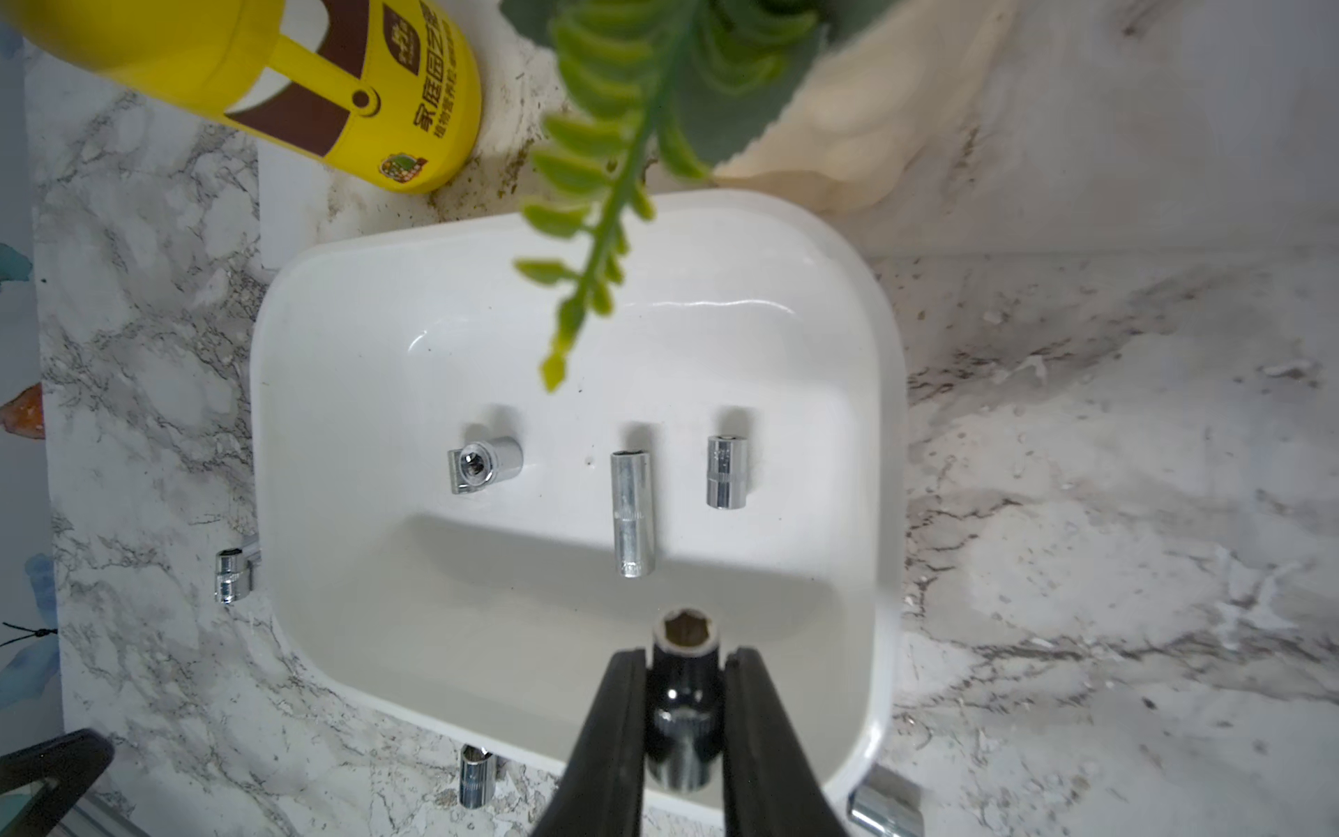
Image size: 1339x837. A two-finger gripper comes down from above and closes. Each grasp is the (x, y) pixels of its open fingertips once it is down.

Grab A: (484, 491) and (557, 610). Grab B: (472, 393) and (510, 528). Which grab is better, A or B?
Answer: B

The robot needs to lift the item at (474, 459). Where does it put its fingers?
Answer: [[478, 416], [504, 506]]

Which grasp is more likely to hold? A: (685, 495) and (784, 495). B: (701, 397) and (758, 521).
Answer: A

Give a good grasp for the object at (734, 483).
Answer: [[686, 464], [776, 472]]

